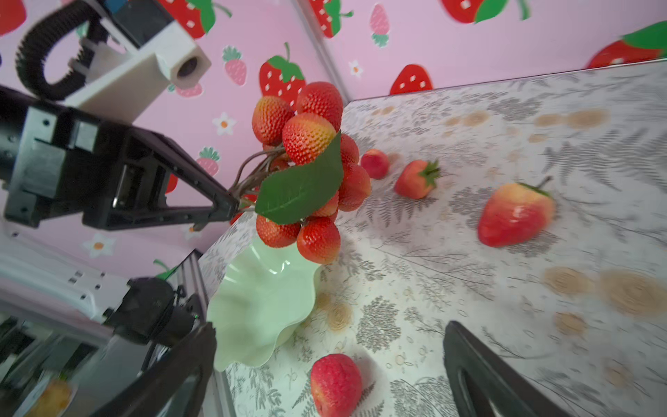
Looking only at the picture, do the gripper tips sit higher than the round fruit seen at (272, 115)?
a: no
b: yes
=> a
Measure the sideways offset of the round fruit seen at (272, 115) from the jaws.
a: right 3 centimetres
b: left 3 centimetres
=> b
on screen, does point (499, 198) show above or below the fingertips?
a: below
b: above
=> b
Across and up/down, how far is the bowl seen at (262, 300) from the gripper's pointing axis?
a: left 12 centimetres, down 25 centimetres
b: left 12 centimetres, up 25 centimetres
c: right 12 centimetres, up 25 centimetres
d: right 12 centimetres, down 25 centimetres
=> a
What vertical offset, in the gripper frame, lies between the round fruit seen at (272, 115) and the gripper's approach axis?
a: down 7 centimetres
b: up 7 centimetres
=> b
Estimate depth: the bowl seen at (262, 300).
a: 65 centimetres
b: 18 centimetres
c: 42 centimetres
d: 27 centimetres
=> c
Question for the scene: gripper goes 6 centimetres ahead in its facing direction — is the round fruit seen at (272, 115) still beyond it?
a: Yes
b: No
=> a
